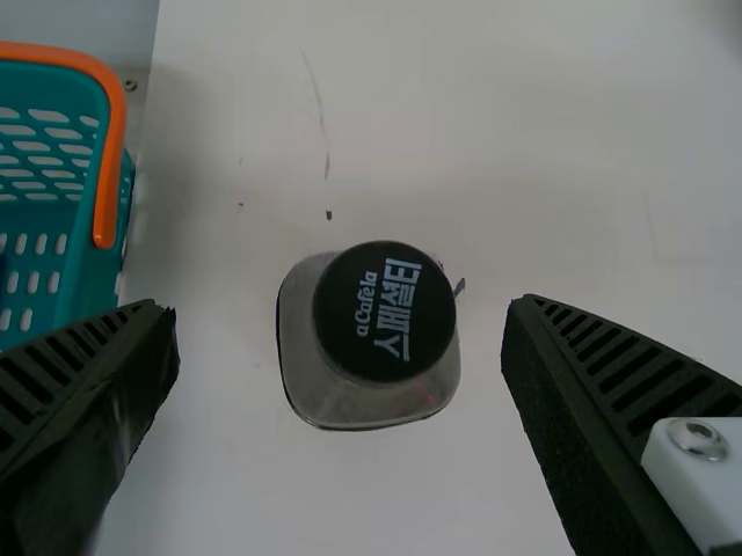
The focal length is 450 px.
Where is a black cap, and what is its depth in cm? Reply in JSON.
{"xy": [383, 307], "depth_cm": 11.6}
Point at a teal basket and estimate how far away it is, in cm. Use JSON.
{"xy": [39, 118], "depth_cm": 30.9}
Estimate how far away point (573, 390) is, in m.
0.082
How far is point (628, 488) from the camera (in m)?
0.063
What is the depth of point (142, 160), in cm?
30.2
